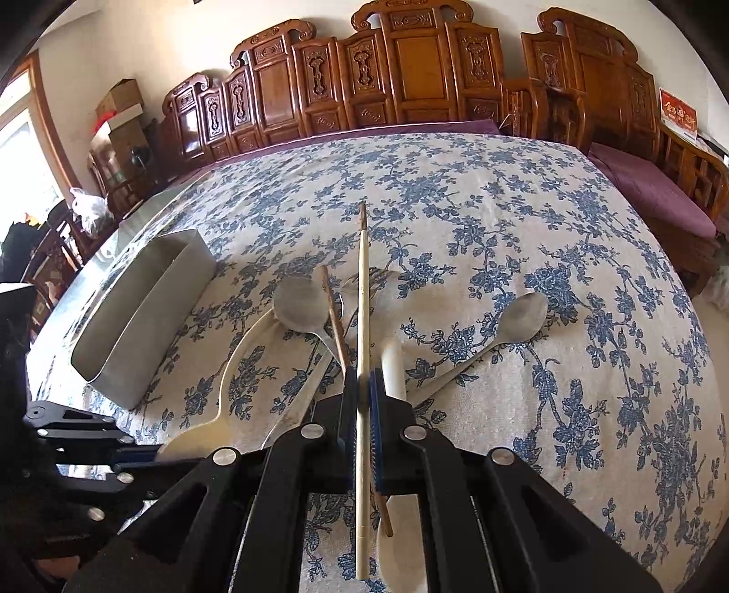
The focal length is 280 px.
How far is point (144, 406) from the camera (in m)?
0.190
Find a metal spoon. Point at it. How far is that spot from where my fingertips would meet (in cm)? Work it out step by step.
Where the fingertips would meet: at (365, 385), depth ≈ 12.9 cm
Metal spoon: at (300, 299), depth ≈ 22.2 cm
Forward = object depth - fingertip depth = 22.2 - 12.9 = 9.3 cm
Right of the fingertips ≈ -5.2 cm
Down from the fingertips ≈ -4.3 cm
Straight-line distance = sqrt(forward^2 + right^2 + down^2) = sqrt(9.3^2 + (-5.2)^2 + (-4.3)^2) = 11.5 cm
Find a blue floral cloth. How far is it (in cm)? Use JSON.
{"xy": [586, 413], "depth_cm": 12.4}
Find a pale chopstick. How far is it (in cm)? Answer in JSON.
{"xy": [363, 468], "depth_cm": 10.3}
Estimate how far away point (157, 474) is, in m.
0.087
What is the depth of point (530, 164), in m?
0.345
